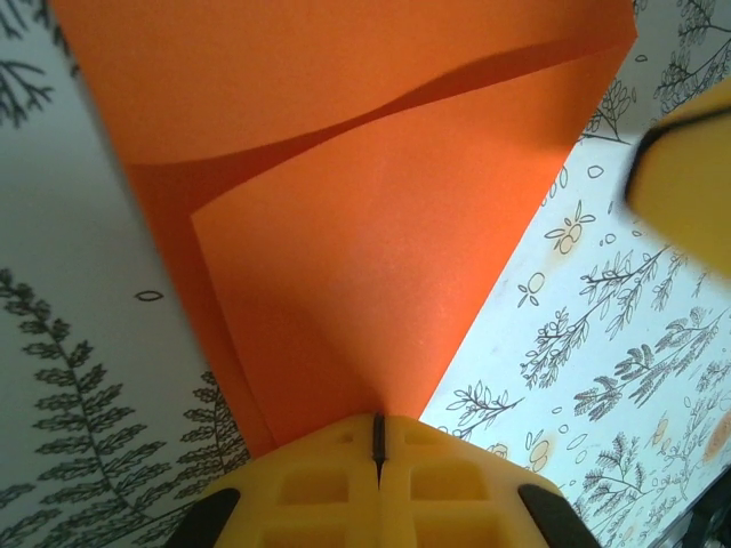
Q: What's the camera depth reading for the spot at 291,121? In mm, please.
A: 63 millimetres
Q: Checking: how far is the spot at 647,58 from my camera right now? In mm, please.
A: 105 millimetres
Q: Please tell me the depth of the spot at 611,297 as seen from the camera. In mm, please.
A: 134 millimetres
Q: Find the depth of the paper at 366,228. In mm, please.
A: 75 millimetres
